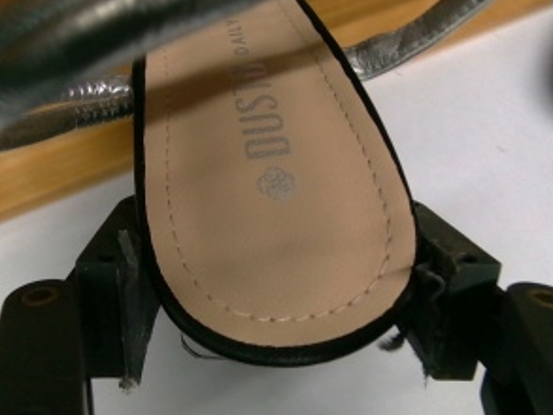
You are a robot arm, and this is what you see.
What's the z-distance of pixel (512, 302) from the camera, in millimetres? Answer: 69 mm.
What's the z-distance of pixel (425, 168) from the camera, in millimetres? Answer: 154 mm.
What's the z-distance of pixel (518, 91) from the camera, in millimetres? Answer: 171 mm.
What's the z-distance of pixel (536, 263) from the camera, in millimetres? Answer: 149 mm.
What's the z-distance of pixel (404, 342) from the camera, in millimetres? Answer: 134 mm.
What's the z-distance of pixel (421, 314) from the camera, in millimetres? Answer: 81 mm.
